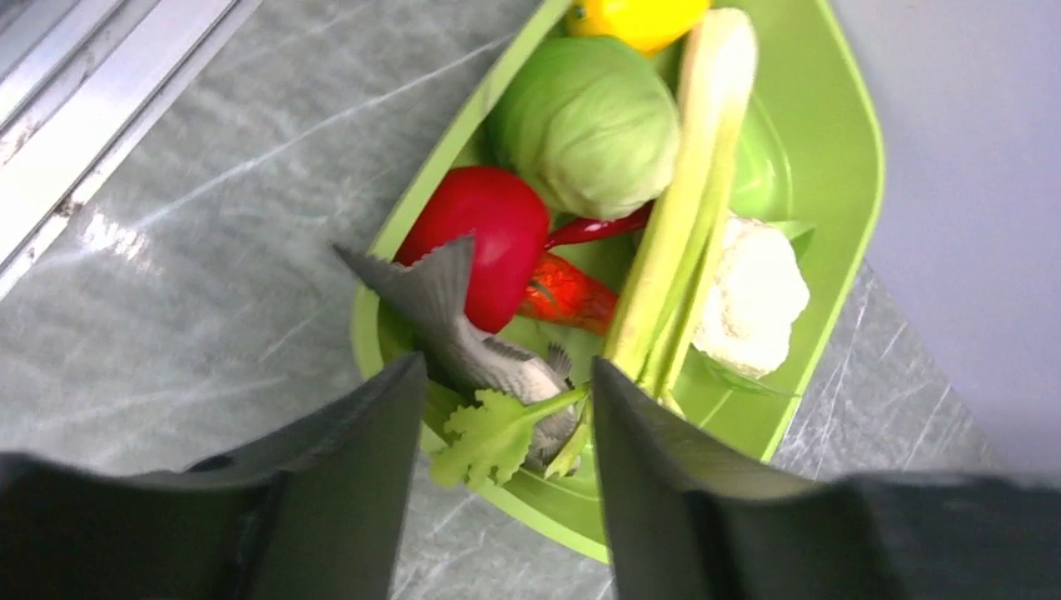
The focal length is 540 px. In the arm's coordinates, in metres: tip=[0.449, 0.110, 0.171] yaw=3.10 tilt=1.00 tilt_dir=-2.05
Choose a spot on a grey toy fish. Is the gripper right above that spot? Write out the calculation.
Grey toy fish: pixel (422, 290)
Spot straight below the gripper: (355, 331)
Gap right in the image ≈ -0.005 m (measured in the arm's xy plane; from this camera angle, the point appears right of the landing spot)
Gap up in the image ≈ 0.021 m
Image right, in the arm's axes = (cos(yaw), sin(yaw)) = (cos(3.10), sin(3.10)) = (-0.999, 0.042)
Image up, in the arm's axes = (-sin(yaw), cos(yaw)) = (-0.042, -0.999)
Move = gap right × image right + gap up × image up = -0.005 × (-0.999, 0.042) + 0.021 × (-0.042, -0.999) = (0.004, -0.021) m
New position = tip + move = (0.449, 0.110) + (0.004, -0.021) = (0.453, 0.089) m
Length of the move = √(0.004² + (-0.021)²) = 0.021 m
Lined up (within 0.02 m)? 0.021 ≥ 0.02, so no
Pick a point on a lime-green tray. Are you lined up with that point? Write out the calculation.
Lime-green tray: pixel (812, 156)
Spot straight below the gripper: (355, 331)
Gap right in the image ≈ 0.326 m
Gap up in the image ≈ 0.126 m
Image right, in the arm's axes = (cos(yaw), sin(yaw)) = (cos(3.10), sin(3.10)) = (-0.999, 0.042)
Image up, in the arm's axes = (-sin(yaw), cos(yaw)) = (-0.042, -0.999)
Move = gap right × image right + gap up × image up = 0.326 × (-0.999, 0.042) + 0.126 × (-0.042, -0.999) = (-0.331, -0.112) m
New position = tip + move = (0.449, 0.110) + (-0.331, -0.112) = (0.118, -0.002) m
Length of the move = √((-0.331)² + (-0.112)²) = 0.349 m
Lined up (within 0.02 m)? 0.349 ≥ 0.02, so no
